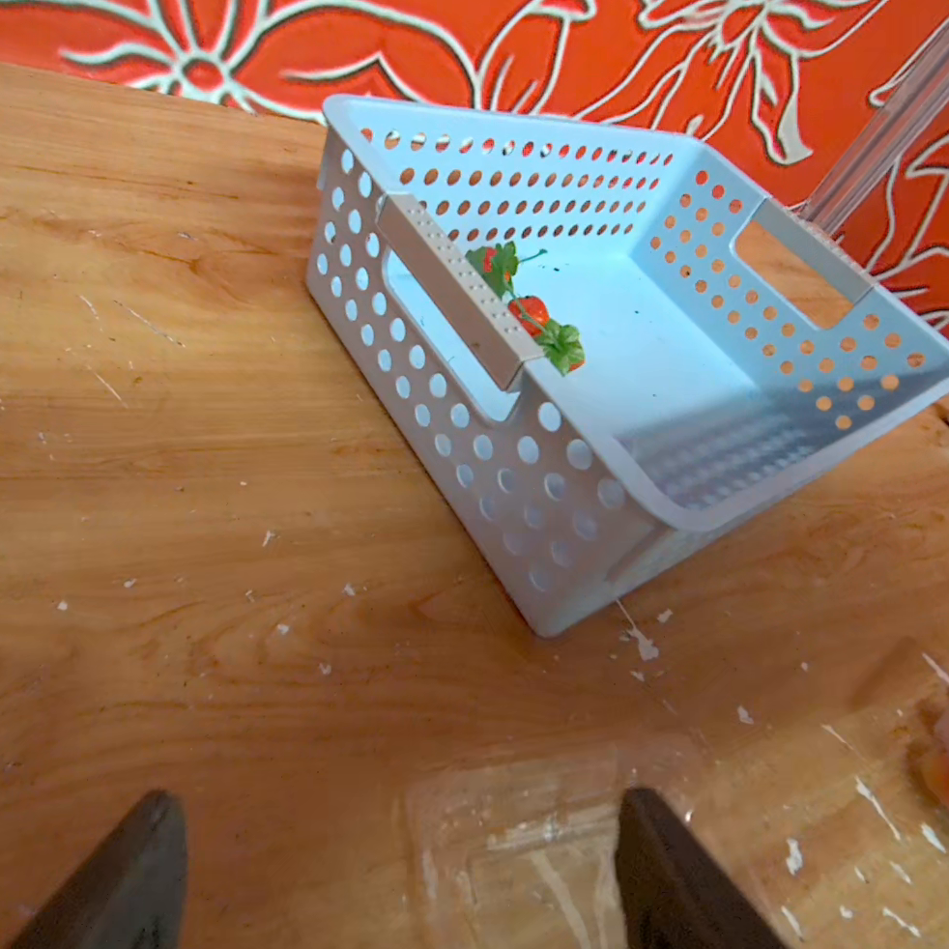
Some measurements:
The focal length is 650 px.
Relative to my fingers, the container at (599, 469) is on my right.
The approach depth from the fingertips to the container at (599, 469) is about 9.8 cm.
